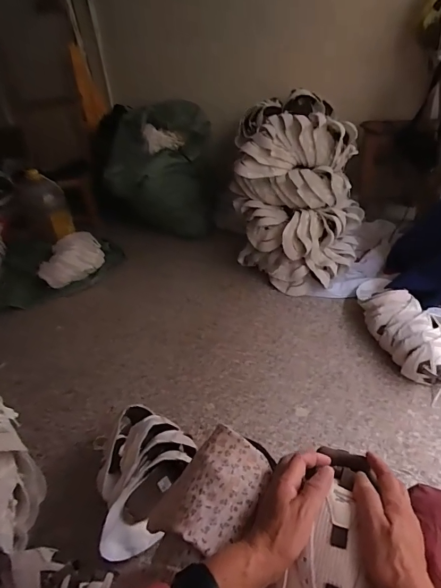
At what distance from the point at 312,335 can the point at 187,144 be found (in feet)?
3.49

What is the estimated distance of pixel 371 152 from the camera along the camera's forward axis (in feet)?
5.89

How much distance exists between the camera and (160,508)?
55.0 centimetres

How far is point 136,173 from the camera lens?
168.7 cm

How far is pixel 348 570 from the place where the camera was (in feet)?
1.24

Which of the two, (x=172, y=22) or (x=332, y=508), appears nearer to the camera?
(x=332, y=508)

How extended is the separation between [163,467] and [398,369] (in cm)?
71.0

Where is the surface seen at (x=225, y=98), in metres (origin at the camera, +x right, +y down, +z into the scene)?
(0.027, -1.041, 2.092)

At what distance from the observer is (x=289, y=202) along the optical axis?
1432 millimetres

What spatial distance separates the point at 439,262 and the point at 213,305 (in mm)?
770

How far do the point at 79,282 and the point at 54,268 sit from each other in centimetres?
12.1

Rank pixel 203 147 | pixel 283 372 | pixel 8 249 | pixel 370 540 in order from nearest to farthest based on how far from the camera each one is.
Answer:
pixel 370 540 < pixel 283 372 < pixel 8 249 < pixel 203 147

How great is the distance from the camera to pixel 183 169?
1779 mm

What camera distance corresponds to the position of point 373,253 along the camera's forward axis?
158.8 centimetres

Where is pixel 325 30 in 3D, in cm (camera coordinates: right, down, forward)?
(48.3, -121.2, 180.7)

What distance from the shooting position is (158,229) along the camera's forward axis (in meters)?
1.77

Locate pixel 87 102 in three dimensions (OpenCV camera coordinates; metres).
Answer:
(-0.716, -1.031, 2.118)

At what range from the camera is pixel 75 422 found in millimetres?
1099

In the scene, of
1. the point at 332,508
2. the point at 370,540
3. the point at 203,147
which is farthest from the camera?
the point at 203,147

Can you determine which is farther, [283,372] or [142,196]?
[142,196]

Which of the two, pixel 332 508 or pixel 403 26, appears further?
pixel 403 26

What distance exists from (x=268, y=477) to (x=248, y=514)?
0.05 meters

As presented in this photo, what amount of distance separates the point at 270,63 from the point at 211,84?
0.32m
